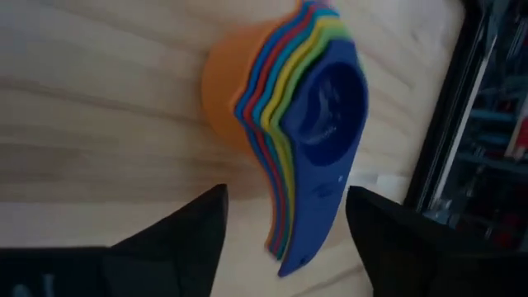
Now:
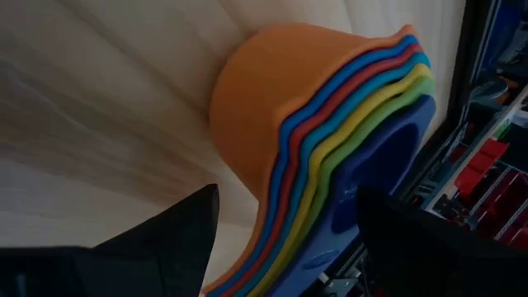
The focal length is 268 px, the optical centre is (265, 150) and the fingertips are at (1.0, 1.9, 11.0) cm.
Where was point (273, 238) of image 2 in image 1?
[279, 188]
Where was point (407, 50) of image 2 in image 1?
[306, 13]
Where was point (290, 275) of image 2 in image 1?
[300, 203]
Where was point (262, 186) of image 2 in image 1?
[253, 155]
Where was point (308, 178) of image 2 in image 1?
[270, 137]
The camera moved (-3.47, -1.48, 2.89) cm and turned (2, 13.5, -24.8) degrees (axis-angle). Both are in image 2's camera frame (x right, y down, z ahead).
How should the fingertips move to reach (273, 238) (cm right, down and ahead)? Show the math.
Same point in image 1: (279, 188)
Lens distortion: small
With the camera's turn undone = (279, 188) rotated by (-2, -13.5, 24.8) degrees = (197, 187)
Disparity in x = 197 - 273 = -76 px
Pixels from centre = 197 - 265 = -68 px
Depth = (focal length · move right - pixels from centre · move ahead) / disparity = (268 · (-3.47) - (-68) · 2.89) / (-76) = (-929.96 - (-196.52)) / (-76) = -733.44 / (-76) = 9.7 cm
Right of the camera = (x - centre x) · depth / focal length = (273 - 265) · 9.7 / 268 = 0.3 cm
Down from the camera = (y - centre y) · depth / focal length = (238 - 150) · 9.7 / 268 = 3.2 cm
Offset = (right, down, depth) - fingertips = (0.3, 3.2, 9.7) - (1.0, 1.9, 11.0) = (-0.7, 1.3, -1.3) cm
Between the fingers? yes
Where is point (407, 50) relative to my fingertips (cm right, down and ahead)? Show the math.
Same point in image 1: (306, 13)
Lens distortion: small
With the camera's turn undone = (306, 13) rotated by (-2, -13.5, 24.8) degrees = (294, 44)
Disparity in x = 294 - 407 = -113 px
Pixels from centre = 294 - 265 = 29 px
Depth = (focal length · move right - pixels from centre · move ahead) / disparity = (268 · (-3.47) - 29 · 2.89) / (-113) = (-929.96 - 83.81) / (-113) = -1013.77 / (-113) = 9.0 cm
Right of the camera = (x - centre x) · depth / focal length = (407 - 265) · 9.0 / 268 = 4.8 cm
Down from the camera = (y - centre y) · depth / focal length = (50 - 150) · 9.0 / 268 = -3.4 cm
Offset = (right, down, depth) - fingertips = (4.8, -3.4, 9.0) - (1.0, 1.9, 11.0) = (3.8, -5.3, -2.0) cm
Between the fingers? no
